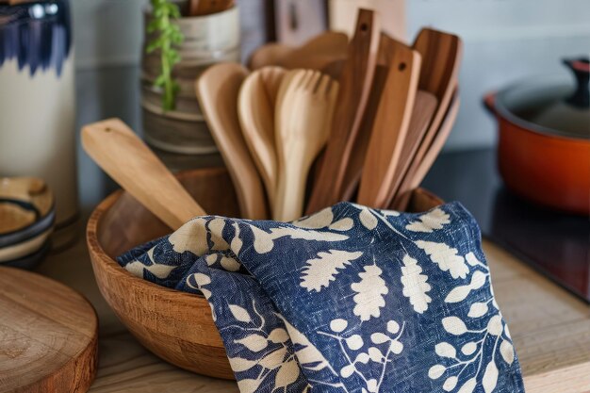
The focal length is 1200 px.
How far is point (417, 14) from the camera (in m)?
1.330
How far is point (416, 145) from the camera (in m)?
1.027
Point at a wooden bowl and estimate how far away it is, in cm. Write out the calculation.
Location: (157, 303)
Endpoints: (109, 303), (423, 190)
Apparent size = √((423 - 109)² + (303 - 190)²) = 334 px
True size ≈ 25.1 cm
Depth = focal length × true size / apparent size = 1200 × 25.1 / 334 = 90.2 cm
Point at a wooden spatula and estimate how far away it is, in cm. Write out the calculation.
Location: (348, 111)
Endpoints: (321, 207), (372, 11)
Apparent size = √((372 - 321)² + (207 - 11)²) = 203 px
True size ≈ 17.6 cm
Depth = focal length × true size / apparent size = 1200 × 17.6 / 203 = 104.0 cm
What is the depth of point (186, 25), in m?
1.097
